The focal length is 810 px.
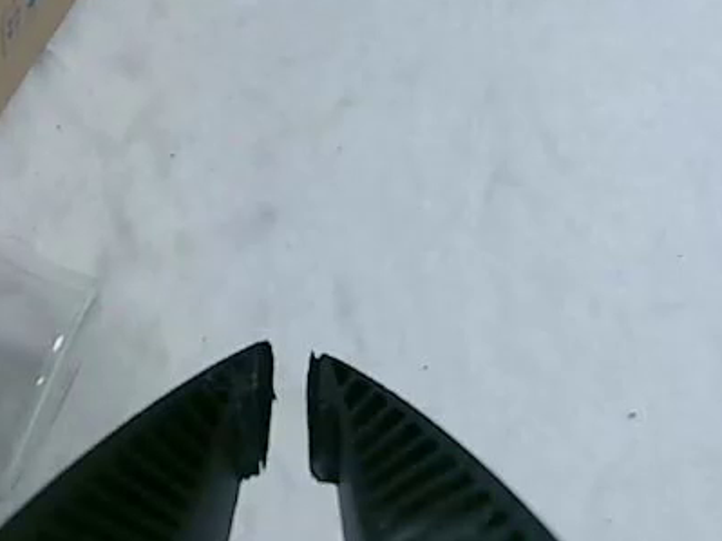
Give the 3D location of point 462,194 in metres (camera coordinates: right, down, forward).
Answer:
(0.030, -0.022, 0.239)

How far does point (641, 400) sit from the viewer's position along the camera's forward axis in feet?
0.787

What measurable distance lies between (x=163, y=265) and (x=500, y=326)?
0.307 ft

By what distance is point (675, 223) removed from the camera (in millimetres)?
266

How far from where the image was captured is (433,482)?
0.103m

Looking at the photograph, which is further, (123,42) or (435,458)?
(123,42)

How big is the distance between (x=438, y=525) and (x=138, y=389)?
108 mm

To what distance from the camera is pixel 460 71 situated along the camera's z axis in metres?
0.260

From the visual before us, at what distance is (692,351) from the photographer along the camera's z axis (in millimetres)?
256

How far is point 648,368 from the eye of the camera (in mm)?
248

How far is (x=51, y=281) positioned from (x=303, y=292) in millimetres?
61

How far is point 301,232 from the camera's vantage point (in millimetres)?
216

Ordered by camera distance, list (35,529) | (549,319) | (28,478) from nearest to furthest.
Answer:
(35,529) < (28,478) < (549,319)

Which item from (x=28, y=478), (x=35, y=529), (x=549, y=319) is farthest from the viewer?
(x=549, y=319)

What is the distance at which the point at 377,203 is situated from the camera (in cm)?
22.8

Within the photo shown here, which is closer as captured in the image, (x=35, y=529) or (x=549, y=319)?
(x=35, y=529)

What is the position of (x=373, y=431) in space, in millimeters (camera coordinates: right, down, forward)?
(2, 22, 112)

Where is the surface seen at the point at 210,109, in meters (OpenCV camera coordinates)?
(-0.042, -0.045, 0.225)

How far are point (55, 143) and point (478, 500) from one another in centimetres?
15.4

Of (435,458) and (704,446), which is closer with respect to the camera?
(435,458)

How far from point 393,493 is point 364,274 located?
4.69 inches

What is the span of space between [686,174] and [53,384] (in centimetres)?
20.8

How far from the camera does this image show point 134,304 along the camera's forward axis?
19.4cm
